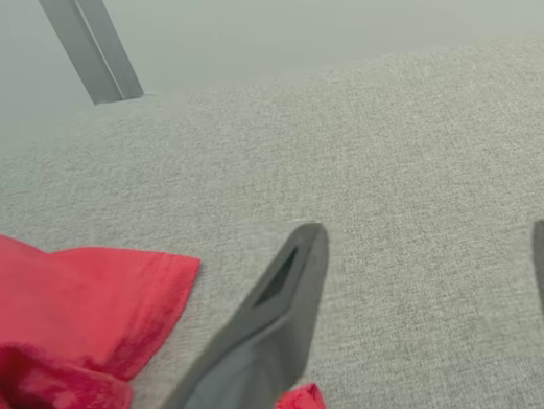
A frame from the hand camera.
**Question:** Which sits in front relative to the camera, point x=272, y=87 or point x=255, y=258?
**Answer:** Point x=255, y=258.

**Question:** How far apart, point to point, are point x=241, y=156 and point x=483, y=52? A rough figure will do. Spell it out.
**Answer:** Two hundred twenty-two millimetres.

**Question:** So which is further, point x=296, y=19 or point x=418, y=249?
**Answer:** Point x=296, y=19.

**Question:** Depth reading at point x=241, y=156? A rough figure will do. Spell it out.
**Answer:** Three hundred thirty-five millimetres.

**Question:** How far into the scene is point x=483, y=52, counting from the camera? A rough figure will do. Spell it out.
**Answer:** Four hundred millimetres.

